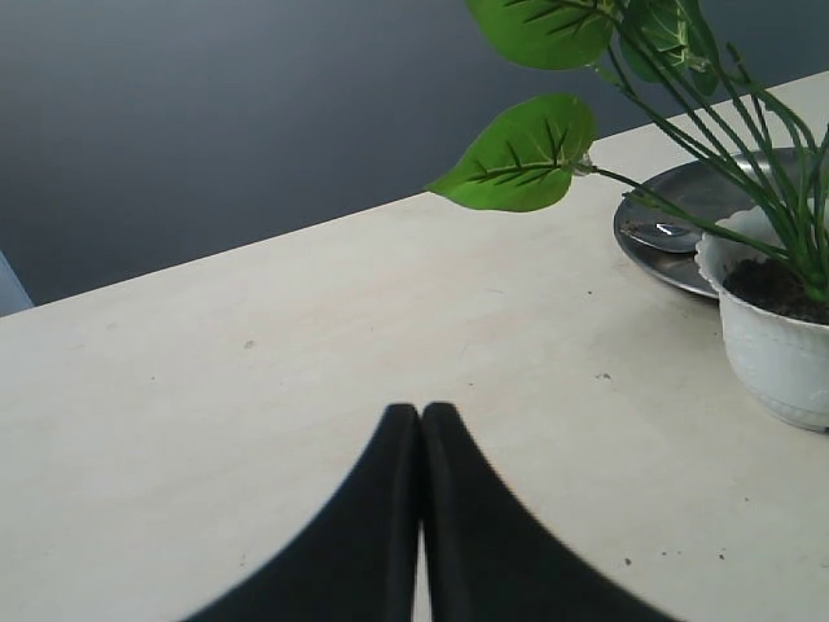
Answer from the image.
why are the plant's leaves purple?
they aren't purple, the leaves are green.
Please report the distance between the fingertips and the pot at 777,349. [centimetres]
28.1 centimeters
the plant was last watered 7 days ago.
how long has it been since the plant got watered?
it was last watered 7 days ago.
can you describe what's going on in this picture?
a pale tabletop with a few small marks stretches across most of the view, with a plain grey-blue background behind it. on the right there's a leafy plant in a container with a shiny metal plate behind it. the dark tips of a gripper poke in from the bottom, and they aren't holding anything.
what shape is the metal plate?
it's round, though it looks like an oval from this angle.
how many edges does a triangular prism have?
a triangular prism has nine edges.
